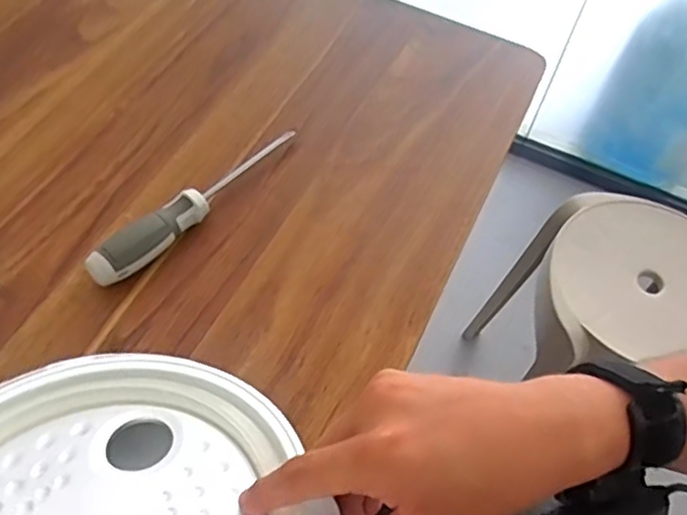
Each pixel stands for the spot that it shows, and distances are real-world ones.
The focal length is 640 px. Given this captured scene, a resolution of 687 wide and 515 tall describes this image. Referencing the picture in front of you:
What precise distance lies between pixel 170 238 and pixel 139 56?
21.6cm

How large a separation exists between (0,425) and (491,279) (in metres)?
1.076

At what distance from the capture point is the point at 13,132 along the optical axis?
487mm

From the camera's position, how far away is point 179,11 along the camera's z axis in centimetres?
59.6

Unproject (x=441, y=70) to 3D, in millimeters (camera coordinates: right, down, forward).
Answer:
(87, -166, 568)

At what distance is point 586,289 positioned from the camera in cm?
77.7

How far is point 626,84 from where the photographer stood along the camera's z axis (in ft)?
4.241

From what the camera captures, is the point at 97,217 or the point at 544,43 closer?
the point at 97,217

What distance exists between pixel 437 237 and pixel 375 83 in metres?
0.172

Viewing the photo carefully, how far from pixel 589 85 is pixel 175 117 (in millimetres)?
1399

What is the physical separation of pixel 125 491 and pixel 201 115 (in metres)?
0.310

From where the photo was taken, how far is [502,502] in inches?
10.30

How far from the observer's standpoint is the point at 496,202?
4.474 ft

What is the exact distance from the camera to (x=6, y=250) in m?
0.431

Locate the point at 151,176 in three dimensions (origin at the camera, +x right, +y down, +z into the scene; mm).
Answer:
(-143, -60, 475)

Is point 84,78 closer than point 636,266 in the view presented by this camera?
Yes

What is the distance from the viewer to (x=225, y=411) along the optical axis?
0.343 metres

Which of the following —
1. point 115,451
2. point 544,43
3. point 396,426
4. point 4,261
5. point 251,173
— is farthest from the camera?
point 544,43

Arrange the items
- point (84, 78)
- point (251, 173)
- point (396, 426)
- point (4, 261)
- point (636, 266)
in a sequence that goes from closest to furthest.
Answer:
1. point (396, 426)
2. point (4, 261)
3. point (251, 173)
4. point (84, 78)
5. point (636, 266)

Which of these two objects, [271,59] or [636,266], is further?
[636,266]

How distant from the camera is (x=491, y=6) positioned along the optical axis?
5.076 ft

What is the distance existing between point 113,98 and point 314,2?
0.705 ft

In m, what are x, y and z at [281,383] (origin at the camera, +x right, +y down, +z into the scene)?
(-0.038, 0.078, 0.393)
